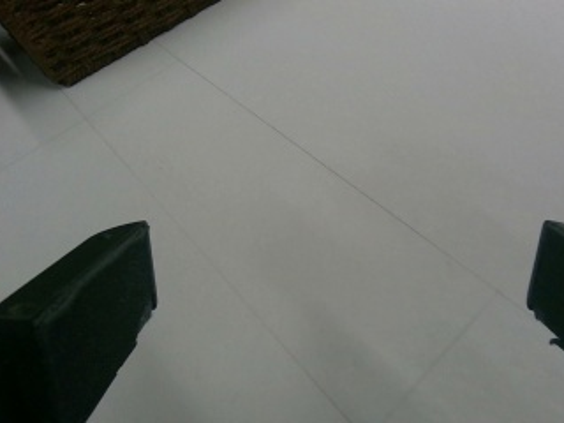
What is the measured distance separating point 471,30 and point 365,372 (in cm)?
27.3

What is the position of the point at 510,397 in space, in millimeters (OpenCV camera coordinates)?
(96, 78, 155)

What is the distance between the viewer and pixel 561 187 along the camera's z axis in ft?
0.665

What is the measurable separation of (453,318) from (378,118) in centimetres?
14.1

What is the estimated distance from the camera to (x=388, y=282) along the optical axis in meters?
0.193

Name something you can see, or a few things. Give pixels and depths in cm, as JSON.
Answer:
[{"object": "basket", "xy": [90, 30], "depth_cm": 33.1}]

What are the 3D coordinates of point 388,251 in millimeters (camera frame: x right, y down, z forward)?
(57, 21, 203)

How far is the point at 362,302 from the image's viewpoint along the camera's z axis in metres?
0.190

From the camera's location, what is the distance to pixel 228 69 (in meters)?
0.320

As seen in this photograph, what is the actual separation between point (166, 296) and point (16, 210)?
0.466 ft

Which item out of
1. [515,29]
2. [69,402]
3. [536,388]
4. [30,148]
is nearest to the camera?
[69,402]

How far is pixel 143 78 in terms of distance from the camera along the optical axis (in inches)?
13.19

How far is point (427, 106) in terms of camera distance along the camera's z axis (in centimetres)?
25.6

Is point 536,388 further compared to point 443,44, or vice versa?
point 443,44

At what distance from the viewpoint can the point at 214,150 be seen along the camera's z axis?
27.0 centimetres

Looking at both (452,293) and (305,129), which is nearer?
(452,293)

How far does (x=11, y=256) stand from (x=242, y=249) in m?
0.151

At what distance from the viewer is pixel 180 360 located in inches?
7.57
